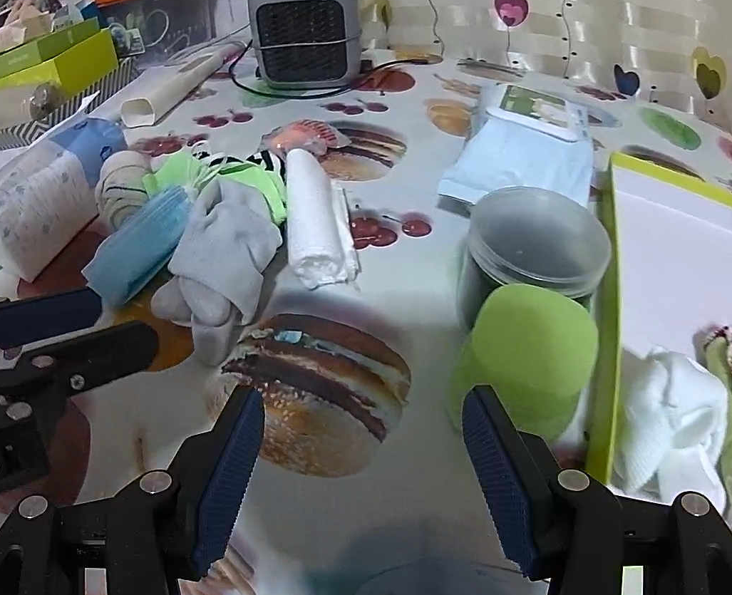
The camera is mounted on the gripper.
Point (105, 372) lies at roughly 12.5 cm from the camera.
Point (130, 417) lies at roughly 19.5 cm from the camera.
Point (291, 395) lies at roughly 20.6 cm from the camera.
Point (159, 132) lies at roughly 40.9 cm from the camera.
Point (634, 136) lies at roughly 39.1 cm from the camera.
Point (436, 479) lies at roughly 17.5 cm from the camera.
